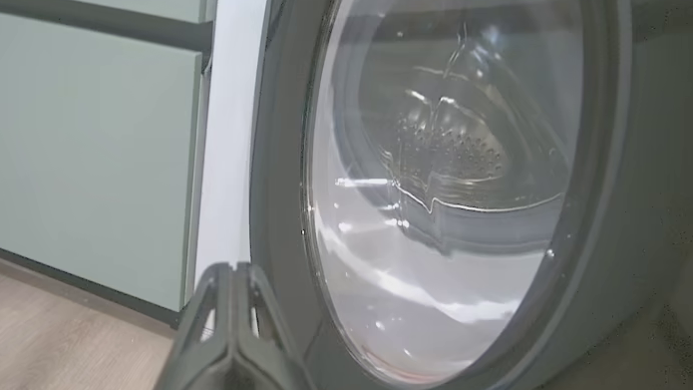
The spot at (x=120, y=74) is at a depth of 55.2 cm.
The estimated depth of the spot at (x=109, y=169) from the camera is 61.6 cm.
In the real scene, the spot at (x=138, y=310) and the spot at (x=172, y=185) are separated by 30.8 cm, point to point.
